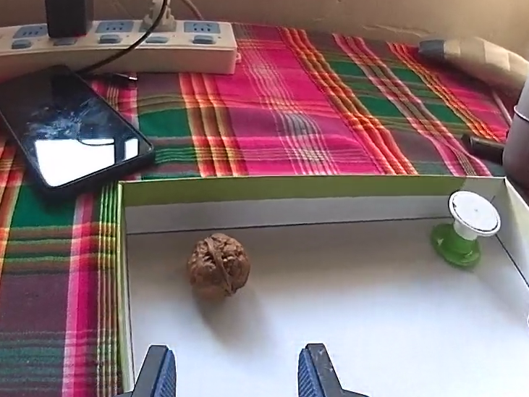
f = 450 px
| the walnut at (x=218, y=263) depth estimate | 19.0 centimetres. |
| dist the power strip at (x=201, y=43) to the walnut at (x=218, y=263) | 24.5 centimetres. |
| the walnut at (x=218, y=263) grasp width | 2.7 centimetres. |
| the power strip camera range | 35.5 centimetres. |
